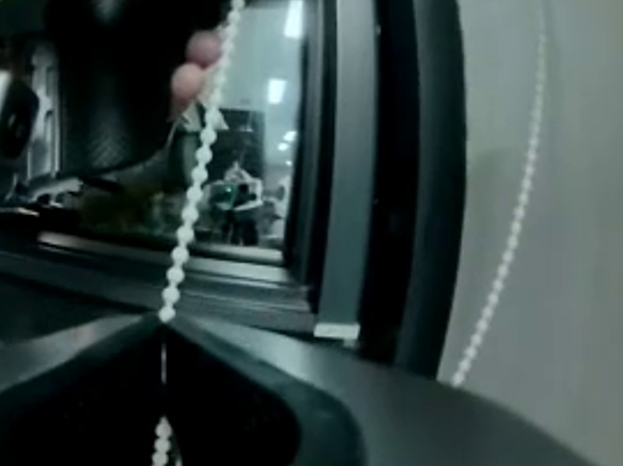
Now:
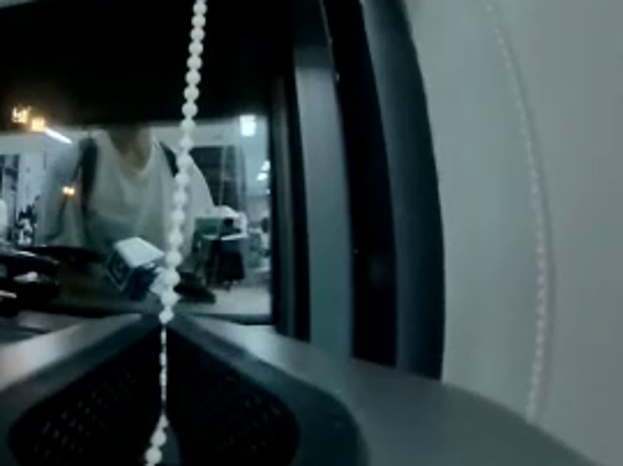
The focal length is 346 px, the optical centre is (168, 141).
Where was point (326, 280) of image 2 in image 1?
[345, 226]
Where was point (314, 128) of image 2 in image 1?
[351, 75]
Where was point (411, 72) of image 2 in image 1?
[453, 30]
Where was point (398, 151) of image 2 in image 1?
[431, 104]
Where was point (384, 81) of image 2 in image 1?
[425, 35]
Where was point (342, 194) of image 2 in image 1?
[371, 144]
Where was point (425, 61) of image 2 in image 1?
[467, 20]
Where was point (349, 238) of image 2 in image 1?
[373, 188]
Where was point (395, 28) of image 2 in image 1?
out of view
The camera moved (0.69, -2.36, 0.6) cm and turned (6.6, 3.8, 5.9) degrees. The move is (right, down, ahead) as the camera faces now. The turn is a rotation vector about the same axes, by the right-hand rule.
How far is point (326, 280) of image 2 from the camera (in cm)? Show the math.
In image 1: (345, 226)
Lens distortion: too large to triangulate
Depth by eye: about 22.7 cm
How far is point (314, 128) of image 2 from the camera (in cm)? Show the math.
In image 1: (351, 75)
Lens distortion: too large to triangulate
Depth by eye: about 25.0 cm
